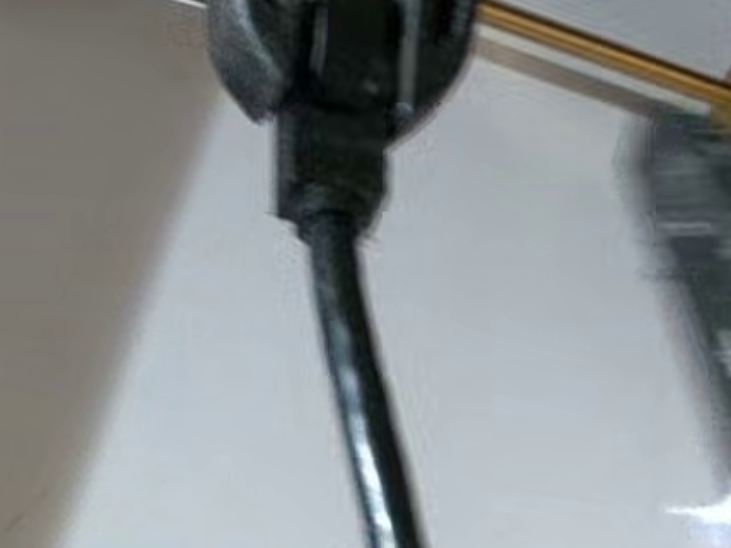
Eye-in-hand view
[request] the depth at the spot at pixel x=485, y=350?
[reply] 551 millimetres
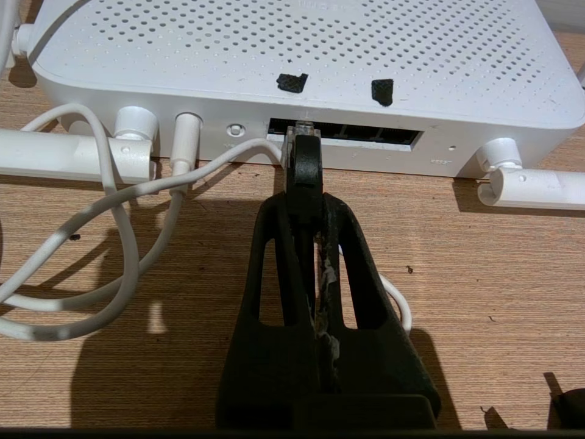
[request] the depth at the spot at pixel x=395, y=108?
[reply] 131 millimetres
